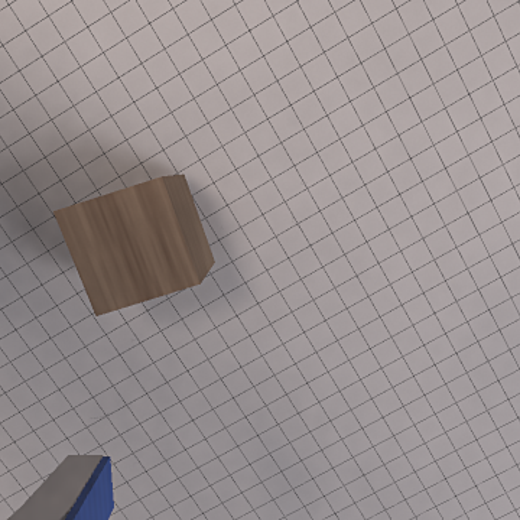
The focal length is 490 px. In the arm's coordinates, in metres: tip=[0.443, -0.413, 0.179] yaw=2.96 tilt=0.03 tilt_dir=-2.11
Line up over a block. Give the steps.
Block: at (136, 243)
Spot straight below the gripper: (304, 332)
Error right in the picture: about -0.063 m
Error up in the picture: about 0.047 m
Picture right, in the arm's axes = (cos(yaw), sin(yaw)) = (cos(2.96), sin(2.96)) = (-0.984, 0.181)
Picture up, in the arm's axes = (-sin(yaw), cos(yaw)) = (-0.181, -0.984)
Move = error right * picture right + error up * picture up = -0.063 * (-0.984, 0.181) + 0.047 * (-0.181, -0.984) = (0.053, -0.058) m
Goal = tip + move = (0.443, -0.413) + (0.053, -0.058) = (0.496, -0.471) m
Distance to move = sqrt(0.053^2 + (-0.058)^2) = 0.079 m
Lined up before moving (within 0.02 m)? 0.079 >= 0.02, so no
